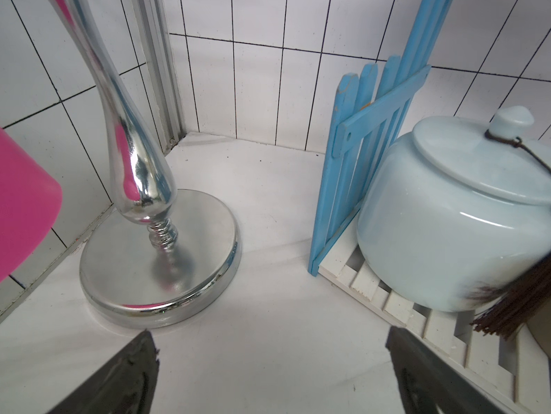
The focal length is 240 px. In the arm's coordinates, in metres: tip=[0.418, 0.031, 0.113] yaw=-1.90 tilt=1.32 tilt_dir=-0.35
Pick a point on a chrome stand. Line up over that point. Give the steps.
Chrome stand: at (161, 254)
Going straight down, the gripper lands at: (256, 400)
Gap right in the image ~ -0.091 m
Gap up in the image ~ 0.098 m
Image right, in the arm's axes = (cos(yaw), sin(yaw)) = (cos(-1.90), sin(-1.90)) = (-0.323, -0.946)
Image up, in the arm's axes = (-sin(yaw), cos(yaw)) = (0.946, -0.323)
Move = gap right * image right + gap up * image up = -0.091 * (-0.323, -0.946) + 0.098 * (0.946, -0.323) = (0.122, 0.054) m
New position = tip + move = (0.418, 0.031) + (0.122, 0.054) = (0.540, 0.085) m
Length of the move = sqrt(0.122**2 + 0.054**2) = 0.133 m
Lined up already (within 0.02 m)? 0.133 >= 0.02, so no
